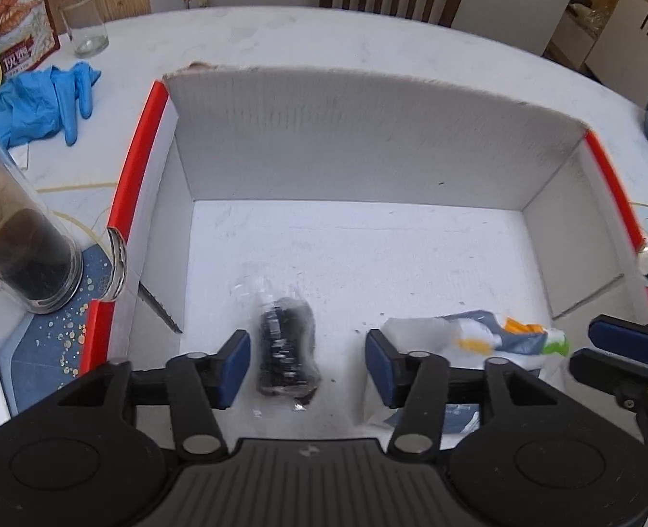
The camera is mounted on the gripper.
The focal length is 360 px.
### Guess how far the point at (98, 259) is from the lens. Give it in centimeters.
21.7 cm.

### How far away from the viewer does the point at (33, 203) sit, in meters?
0.155 m.

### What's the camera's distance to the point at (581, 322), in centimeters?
20.6 cm.

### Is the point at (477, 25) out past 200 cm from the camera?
Nope.

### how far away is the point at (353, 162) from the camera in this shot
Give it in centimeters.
22.5 cm.

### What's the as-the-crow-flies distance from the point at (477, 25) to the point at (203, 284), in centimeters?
130.1 cm.

